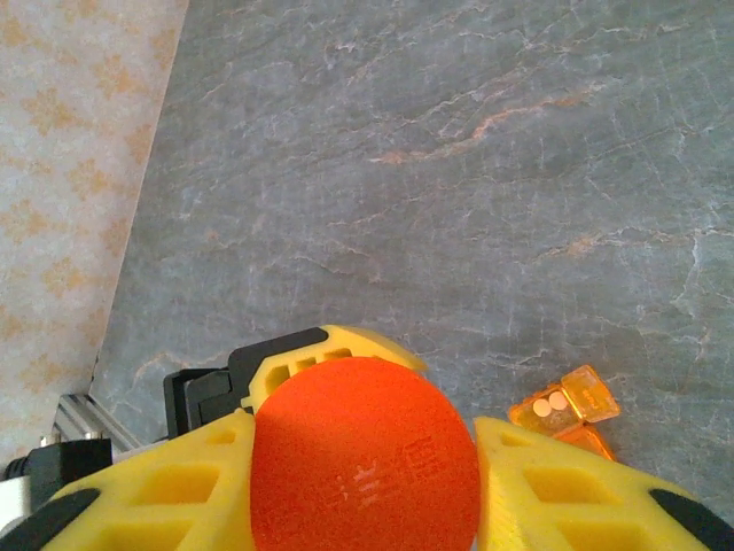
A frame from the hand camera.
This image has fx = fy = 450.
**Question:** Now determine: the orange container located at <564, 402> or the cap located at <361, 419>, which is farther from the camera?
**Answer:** The orange container.

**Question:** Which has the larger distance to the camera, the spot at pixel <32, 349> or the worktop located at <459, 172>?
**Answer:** The spot at pixel <32, 349>.

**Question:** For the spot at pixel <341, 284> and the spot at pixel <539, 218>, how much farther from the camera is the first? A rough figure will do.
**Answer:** 9 centimetres.

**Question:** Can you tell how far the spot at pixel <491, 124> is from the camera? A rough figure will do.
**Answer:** 33 centimetres.

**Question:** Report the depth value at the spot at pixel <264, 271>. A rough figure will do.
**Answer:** 45 centimetres.

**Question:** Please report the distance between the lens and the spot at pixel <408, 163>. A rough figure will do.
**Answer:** 37 centimetres.

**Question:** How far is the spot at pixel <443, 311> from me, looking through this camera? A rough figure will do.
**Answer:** 34 centimetres.

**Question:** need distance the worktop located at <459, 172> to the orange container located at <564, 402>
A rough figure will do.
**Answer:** 18 centimetres.

